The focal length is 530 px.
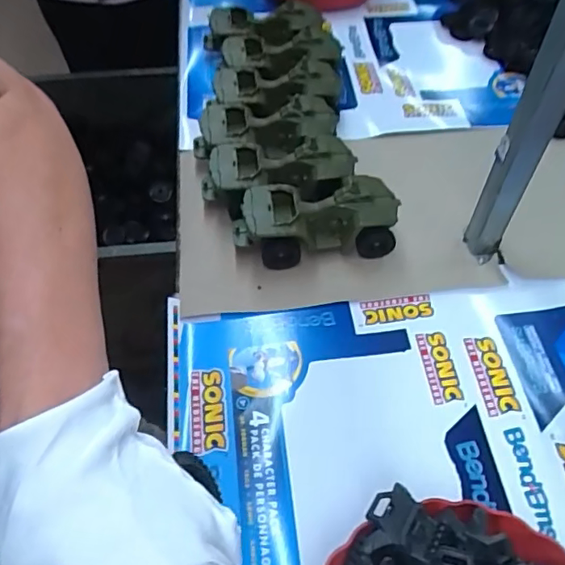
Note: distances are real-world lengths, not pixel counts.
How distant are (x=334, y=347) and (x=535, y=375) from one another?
0.681ft

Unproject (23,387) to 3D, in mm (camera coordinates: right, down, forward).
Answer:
(-112, 45, 230)

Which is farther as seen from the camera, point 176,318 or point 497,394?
point 176,318

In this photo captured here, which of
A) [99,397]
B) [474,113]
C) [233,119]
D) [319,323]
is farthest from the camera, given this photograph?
[474,113]

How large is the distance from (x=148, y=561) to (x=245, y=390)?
0.350 meters

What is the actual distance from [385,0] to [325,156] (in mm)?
540

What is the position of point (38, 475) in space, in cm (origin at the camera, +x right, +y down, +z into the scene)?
(-9.6, 7.6, 20.9)

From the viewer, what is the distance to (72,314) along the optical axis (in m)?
0.249

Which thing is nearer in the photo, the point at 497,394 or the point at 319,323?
the point at 497,394

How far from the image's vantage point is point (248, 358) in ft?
1.865

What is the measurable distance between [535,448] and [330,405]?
0.646 feet

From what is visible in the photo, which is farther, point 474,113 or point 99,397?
point 474,113

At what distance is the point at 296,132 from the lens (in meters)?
0.696

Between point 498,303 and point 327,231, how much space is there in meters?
0.209

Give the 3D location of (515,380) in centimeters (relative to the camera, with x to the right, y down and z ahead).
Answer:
(23.8, 10.0, 54.5)

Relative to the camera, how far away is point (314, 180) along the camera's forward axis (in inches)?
25.38

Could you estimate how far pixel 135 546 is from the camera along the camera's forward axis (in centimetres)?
19.8

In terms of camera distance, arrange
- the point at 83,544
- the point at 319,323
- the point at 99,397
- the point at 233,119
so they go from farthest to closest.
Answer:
the point at 233,119, the point at 319,323, the point at 99,397, the point at 83,544

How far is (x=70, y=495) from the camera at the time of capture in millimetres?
206

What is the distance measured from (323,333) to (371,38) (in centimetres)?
60.4

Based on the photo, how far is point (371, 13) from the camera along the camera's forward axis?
0.987 m

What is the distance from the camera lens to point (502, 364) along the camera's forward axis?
21.82 inches

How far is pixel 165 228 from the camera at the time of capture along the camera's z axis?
90.8 centimetres
